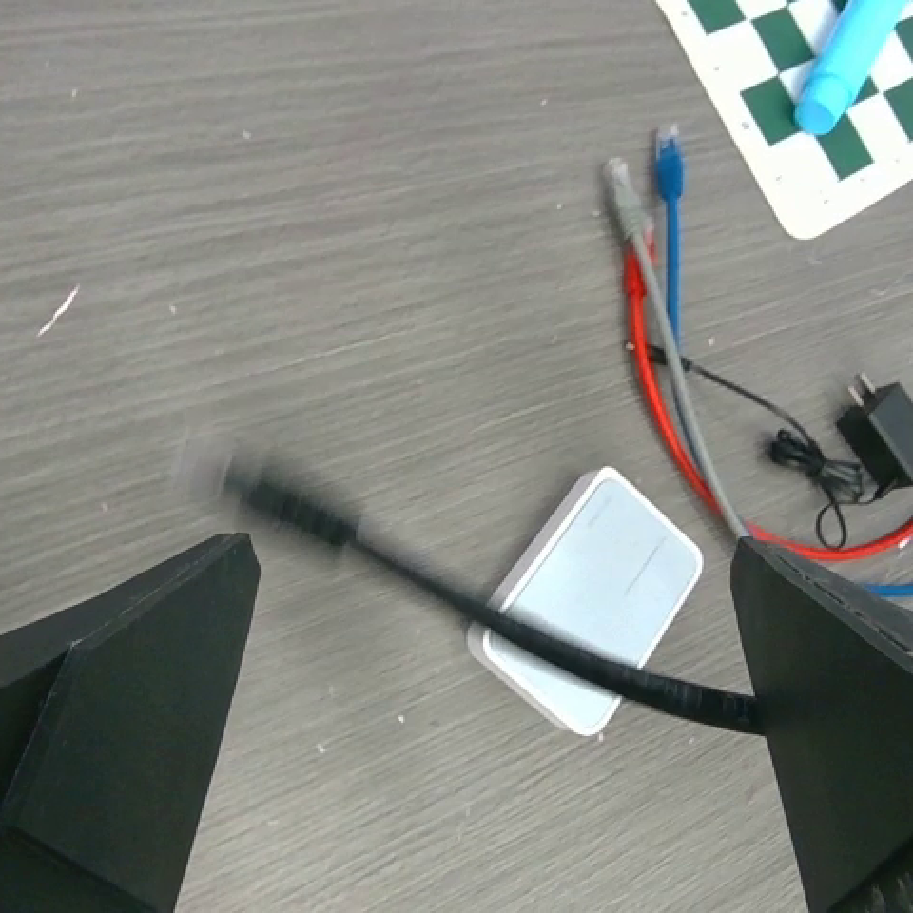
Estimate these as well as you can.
Identify whether the black power adapter located at (894, 434) is left or right of the gripper in the image.

Right.

Give me the side offset to the switch located at (594, 594), measured from the fingertips.

4.3 centimetres right.

How far away along the pointing direction is the switch located at (594, 594) from the gripper fingertips?

About 10.6 centimetres.

Approach-axis distance from fingertips to the black power adapter located at (894, 434), please.

About 21.4 centimetres.

